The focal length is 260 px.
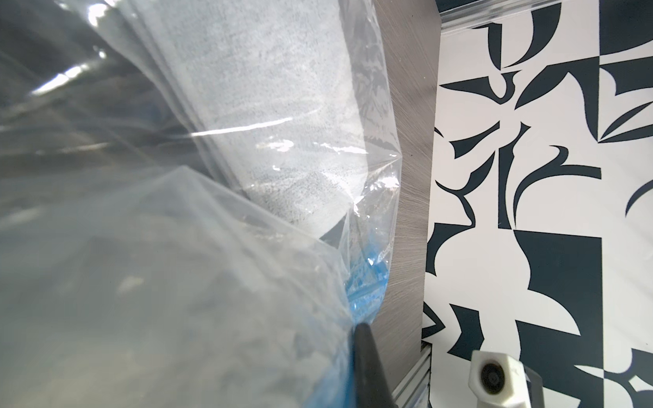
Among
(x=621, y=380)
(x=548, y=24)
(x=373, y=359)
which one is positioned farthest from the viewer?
(x=548, y=24)

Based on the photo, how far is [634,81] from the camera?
1.393 ft

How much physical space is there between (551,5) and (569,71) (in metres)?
0.154

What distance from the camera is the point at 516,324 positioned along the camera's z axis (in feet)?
1.626

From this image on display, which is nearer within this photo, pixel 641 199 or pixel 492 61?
pixel 641 199

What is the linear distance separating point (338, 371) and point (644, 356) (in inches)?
24.58

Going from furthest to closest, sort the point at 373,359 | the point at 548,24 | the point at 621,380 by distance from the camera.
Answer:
the point at 548,24 > the point at 621,380 > the point at 373,359

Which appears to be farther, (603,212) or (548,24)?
(548,24)

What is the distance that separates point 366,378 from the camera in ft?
0.229

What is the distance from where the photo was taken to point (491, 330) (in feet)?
1.703

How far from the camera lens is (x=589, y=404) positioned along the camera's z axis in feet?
1.387

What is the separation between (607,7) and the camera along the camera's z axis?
457mm

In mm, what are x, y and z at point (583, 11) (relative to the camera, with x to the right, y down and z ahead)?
(524, -368, 478)

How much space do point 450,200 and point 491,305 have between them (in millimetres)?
220

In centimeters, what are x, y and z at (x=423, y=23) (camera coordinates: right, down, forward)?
(19.7, -34.0, 50.0)

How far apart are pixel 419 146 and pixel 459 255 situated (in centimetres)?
25.4

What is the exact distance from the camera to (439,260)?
1.952 ft

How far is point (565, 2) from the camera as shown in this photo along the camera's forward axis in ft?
1.635

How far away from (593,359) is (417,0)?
2.213 feet

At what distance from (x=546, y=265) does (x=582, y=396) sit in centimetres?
20.4

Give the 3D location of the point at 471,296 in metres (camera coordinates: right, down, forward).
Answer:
(0.313, 0.184, 0.547)

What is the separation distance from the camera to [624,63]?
0.434 meters
